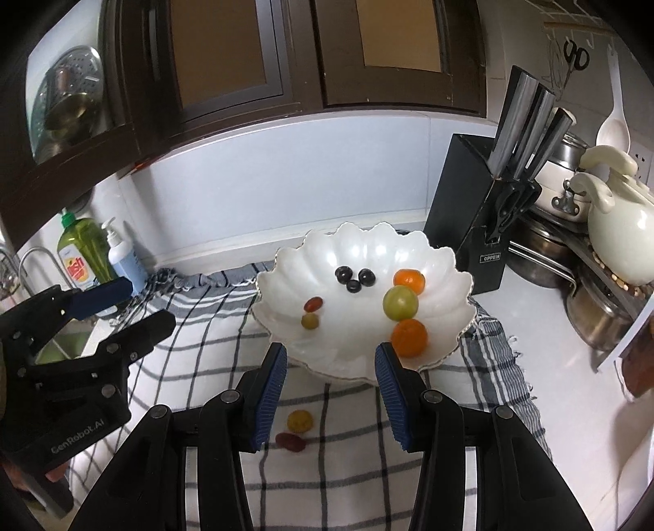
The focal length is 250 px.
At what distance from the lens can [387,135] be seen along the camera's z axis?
36.6cm

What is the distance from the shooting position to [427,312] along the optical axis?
32.4cm

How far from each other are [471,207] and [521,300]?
0.20 metres

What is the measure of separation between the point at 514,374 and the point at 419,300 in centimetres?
17.3

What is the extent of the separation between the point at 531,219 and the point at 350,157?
32.8cm

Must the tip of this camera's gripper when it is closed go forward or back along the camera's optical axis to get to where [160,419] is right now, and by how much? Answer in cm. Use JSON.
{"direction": "back", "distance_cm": 7.0}

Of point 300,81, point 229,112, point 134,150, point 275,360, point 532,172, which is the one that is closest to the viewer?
point 275,360

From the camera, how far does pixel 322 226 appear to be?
0.46 meters

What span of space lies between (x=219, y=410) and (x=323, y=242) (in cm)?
35.8

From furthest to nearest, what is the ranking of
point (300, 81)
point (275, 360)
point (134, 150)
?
point (300, 81), point (134, 150), point (275, 360)

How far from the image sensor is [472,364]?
0.878 ft

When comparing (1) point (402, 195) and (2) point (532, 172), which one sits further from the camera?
(1) point (402, 195)

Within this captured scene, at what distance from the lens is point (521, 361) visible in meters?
0.25

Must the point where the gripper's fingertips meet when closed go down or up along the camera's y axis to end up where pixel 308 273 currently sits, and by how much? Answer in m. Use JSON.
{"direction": "up", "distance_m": 0.049}

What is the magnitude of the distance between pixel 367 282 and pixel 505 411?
1.043 ft

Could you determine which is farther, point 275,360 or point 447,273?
point 447,273

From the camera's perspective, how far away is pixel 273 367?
0.10 m

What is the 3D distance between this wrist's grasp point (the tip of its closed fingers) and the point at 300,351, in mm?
167

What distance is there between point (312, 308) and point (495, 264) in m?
0.29

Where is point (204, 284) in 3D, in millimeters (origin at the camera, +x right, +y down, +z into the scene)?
(-241, 7, 442)

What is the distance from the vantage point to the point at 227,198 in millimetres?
404

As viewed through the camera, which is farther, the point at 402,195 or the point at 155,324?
the point at 402,195

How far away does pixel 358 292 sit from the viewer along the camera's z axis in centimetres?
38.0

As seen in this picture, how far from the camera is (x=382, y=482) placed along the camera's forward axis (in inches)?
7.23

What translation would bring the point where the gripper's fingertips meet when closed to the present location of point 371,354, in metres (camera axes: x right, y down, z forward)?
(0.049, 0.053, 0.166)

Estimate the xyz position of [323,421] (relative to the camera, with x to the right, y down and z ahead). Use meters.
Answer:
(-0.007, 0.153, 0.244)

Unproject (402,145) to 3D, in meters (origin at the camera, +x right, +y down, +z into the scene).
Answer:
(0.125, -0.235, 0.379)
